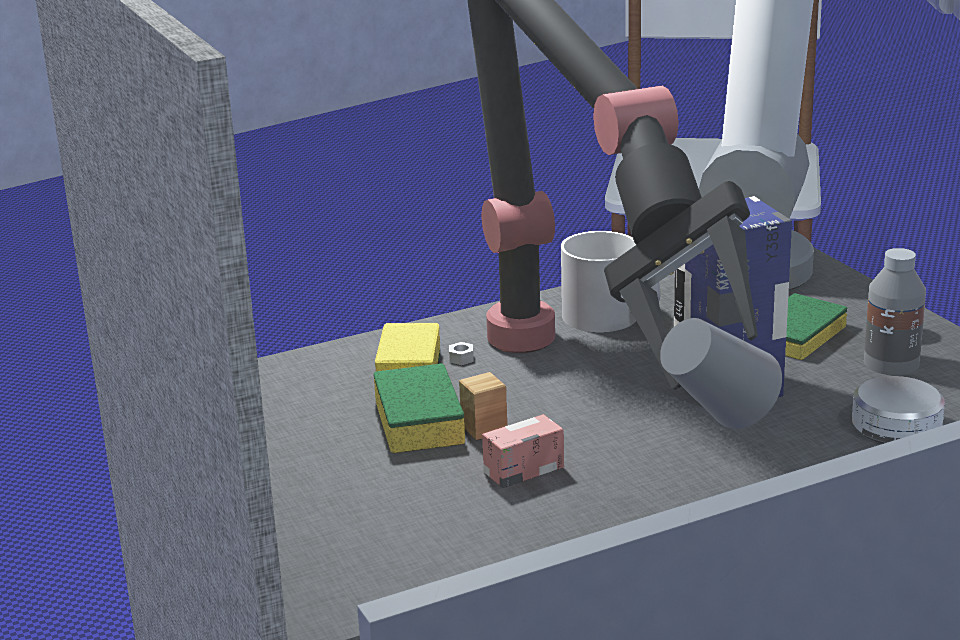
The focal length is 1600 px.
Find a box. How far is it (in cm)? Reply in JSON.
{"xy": [523, 450], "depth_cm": 146.9}
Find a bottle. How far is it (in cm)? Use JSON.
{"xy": [895, 316], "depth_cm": 161.9}
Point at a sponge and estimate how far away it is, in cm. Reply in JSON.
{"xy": [419, 408], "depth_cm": 154.7}
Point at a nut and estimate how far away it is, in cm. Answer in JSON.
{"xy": [461, 353], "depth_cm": 169.8}
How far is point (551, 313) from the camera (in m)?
1.732
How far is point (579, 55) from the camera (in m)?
1.535
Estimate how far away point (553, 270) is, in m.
4.125
